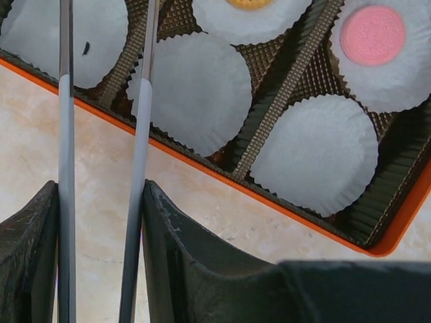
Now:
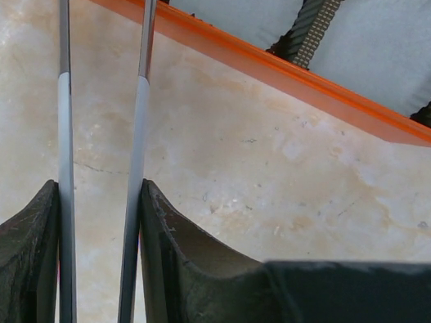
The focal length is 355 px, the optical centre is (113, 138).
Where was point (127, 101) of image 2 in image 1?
[121, 200]
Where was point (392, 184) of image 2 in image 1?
hidden
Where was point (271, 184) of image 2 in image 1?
hidden
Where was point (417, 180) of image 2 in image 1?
hidden
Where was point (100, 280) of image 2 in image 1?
out of view
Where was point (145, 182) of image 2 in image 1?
on the gripper
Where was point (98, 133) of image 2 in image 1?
[95, 227]
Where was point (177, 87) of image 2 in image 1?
[166, 189]
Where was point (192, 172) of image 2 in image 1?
hidden
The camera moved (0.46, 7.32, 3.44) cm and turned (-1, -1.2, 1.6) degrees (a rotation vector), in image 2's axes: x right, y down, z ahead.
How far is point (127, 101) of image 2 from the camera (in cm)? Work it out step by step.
Same point in image 1: (121, 200)
Lens distortion: small
With the camera's turn undone = (121, 200) rotated by (1, 1.2, -1.6) degrees = (130, 193)
Parallax in y = 193 − 101 = 92 px
Pixels from centre = 193 − 138 = 55 px
Depth = (focal length × move down − pixels from centre × move ahead) / parallax = (355 × 7.32 − 55 × 3.44) / 92 = (2598.6 − 189.2) / 92 = 2409.4 / 92 = 26.2 cm
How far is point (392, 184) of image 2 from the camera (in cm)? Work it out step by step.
Same point in image 1: hidden, so can't triangulate
Estimated depth ≈ 25.1 cm
